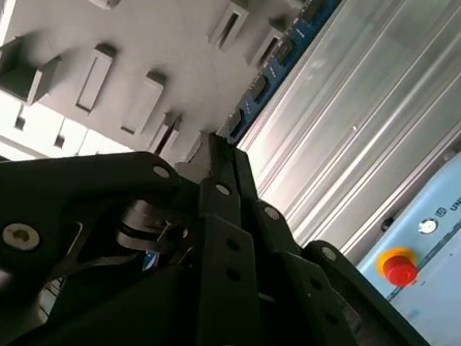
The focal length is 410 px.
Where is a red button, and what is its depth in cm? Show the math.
Location: (399, 271)
Opposite edges: (389, 258), (410, 282)
Size in pixels = √((410 − 389)² + (282 − 258)²) = 32 px
Real size ≈ 2.9 cm
Depth = focal length × real size / size in pixels = 410 × 2.9 / 32 = 37.2 cm
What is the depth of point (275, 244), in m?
0.11
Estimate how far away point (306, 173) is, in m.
0.40
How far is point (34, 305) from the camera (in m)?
0.08
